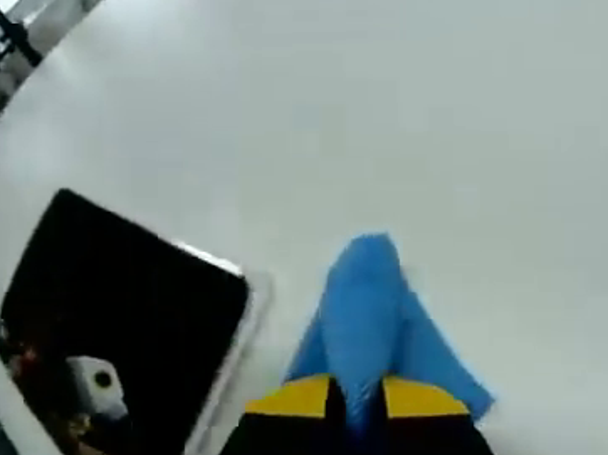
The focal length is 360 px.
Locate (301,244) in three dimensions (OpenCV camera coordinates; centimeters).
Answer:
(-0.1, 0.8, 16.5)

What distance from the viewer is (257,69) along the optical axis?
0.240 meters

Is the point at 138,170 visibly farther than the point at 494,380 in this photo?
Yes

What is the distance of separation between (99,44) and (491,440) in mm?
583

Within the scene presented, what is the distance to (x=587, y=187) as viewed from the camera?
135 millimetres

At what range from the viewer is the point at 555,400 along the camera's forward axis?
0.334ft

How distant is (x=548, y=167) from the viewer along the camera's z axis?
0.480 ft

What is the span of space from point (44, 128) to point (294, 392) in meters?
0.420

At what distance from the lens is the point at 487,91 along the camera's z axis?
0.177 meters

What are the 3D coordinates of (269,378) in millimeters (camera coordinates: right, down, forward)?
(-15, 64, 139)

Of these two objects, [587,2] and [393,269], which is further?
[587,2]

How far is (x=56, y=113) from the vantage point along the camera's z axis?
333mm

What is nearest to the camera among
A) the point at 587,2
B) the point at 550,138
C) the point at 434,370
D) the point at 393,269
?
the point at 434,370

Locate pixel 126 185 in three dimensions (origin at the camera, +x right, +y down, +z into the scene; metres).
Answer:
(-0.123, -0.028, 0.222)

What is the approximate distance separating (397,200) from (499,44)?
14.8 centimetres

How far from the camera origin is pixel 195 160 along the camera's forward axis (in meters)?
0.211

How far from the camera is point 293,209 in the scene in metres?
0.175

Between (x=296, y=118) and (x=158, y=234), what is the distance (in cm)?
10.5

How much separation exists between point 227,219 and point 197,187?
34 mm

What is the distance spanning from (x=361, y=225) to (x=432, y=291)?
44 mm

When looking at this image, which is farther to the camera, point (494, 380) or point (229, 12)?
point (229, 12)

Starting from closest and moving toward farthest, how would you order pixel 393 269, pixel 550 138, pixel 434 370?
pixel 434 370
pixel 393 269
pixel 550 138

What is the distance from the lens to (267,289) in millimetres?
158
